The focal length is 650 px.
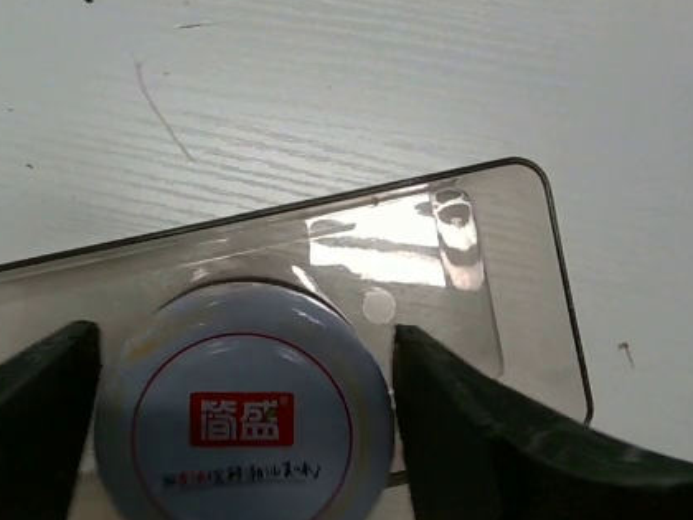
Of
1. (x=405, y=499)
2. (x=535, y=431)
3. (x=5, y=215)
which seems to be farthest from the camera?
(x=405, y=499)

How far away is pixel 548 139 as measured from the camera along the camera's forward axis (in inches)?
9.63

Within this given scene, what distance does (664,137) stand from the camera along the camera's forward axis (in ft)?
0.821

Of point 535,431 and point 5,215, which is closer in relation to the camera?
point 535,431

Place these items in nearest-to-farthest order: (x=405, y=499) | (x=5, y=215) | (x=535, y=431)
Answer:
1. (x=535, y=431)
2. (x=5, y=215)
3. (x=405, y=499)

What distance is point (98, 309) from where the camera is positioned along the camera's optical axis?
22.4 cm

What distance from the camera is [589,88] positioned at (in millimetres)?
246

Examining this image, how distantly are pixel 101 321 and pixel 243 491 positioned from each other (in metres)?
0.126

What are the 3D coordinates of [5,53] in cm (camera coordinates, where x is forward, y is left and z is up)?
(21.7, 12.1, 7.4)

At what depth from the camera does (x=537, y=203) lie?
0.802 feet

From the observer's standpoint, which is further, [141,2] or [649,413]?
[649,413]

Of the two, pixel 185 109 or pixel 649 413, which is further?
pixel 649 413

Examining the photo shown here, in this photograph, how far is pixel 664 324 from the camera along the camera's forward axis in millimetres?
252

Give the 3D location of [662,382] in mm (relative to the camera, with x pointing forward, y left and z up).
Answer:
(252, -115, -45)

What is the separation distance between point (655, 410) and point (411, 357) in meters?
0.161

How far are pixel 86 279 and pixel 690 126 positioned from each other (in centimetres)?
22.6

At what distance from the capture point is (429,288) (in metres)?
0.240

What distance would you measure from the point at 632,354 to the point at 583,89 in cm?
9.8

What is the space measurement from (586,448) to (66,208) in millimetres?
195

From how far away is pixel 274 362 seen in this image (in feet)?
0.396

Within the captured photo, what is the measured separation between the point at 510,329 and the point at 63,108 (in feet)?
0.591

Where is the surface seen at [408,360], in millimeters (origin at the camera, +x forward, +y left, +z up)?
(134, -12, -21)

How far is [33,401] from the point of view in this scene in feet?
0.339
